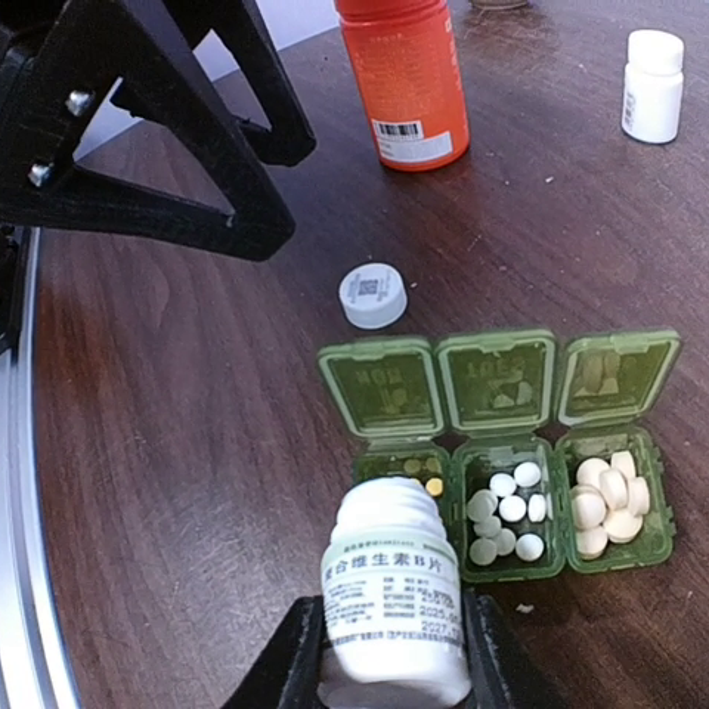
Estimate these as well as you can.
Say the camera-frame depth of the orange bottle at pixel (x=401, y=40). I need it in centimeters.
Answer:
I'd estimate 19.5 centimeters.
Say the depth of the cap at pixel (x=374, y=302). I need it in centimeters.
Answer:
I'd estimate 19.3 centimeters.
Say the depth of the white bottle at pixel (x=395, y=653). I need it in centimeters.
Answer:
I'd estimate 7.1 centimeters.
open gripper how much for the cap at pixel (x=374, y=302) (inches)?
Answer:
1.0 inches, roughly.
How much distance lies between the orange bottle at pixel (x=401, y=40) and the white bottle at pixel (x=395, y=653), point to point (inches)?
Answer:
approx 8.8 inches
